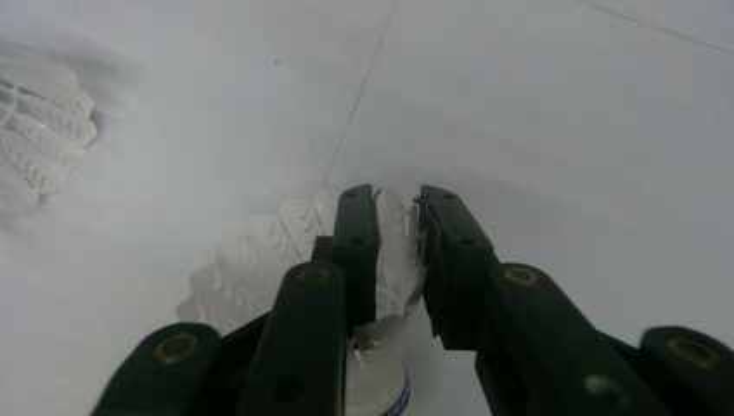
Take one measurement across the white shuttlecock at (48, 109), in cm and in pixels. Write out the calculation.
Actual size ~ 5.1 cm
Opposite edges: (48, 59), (48, 193)
Size in pixels = 193 - 59 = 134 px
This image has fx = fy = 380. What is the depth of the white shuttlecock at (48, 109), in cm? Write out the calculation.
Distance from the camera = focal length * actual size / size in pixels = 380 * 5.1 / 134 = 14.5 cm
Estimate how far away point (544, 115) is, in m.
0.14
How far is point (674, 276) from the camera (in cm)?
13.9
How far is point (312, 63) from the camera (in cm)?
14.6
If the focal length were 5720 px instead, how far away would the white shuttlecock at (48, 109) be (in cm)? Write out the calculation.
Distance from the camera = focal length * actual size / size in pixels = 5720 * 5.1 / 134 = 217.7 cm
